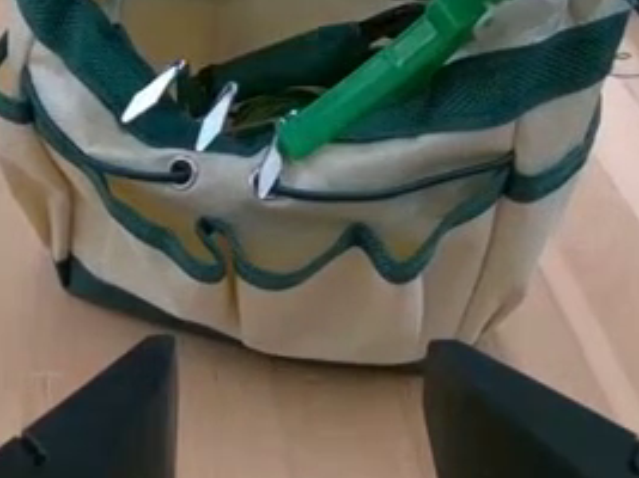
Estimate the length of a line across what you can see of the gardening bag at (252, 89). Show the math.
Physical size ≈ 17.0 cm
Edges: (12, 19), (570, 183)
Size in the image = √((570 − 12)² + (183 − 19)²) = 582 px
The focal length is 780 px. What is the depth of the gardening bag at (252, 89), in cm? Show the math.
Depth = focal length × physical size ÷ size in the image = 780 × 17.0 ÷ 582 = 22.8 cm
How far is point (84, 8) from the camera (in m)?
0.221
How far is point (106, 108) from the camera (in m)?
0.228
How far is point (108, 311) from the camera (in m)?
0.316
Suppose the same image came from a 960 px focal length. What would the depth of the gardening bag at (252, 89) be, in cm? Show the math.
Depth = focal length × physical size ÷ size in the image = 960 × 17.0 ÷ 582 = 28.0 cm
